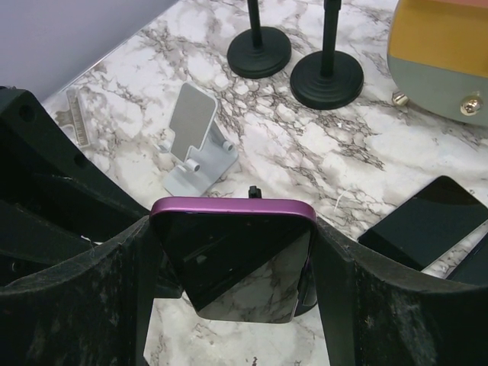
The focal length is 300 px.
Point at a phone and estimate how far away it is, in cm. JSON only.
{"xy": [441, 215], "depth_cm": 35.0}
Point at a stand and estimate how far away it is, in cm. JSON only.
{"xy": [260, 51], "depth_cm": 50.3}
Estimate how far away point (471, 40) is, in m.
0.292
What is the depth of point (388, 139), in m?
0.413
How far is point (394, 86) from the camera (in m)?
0.448
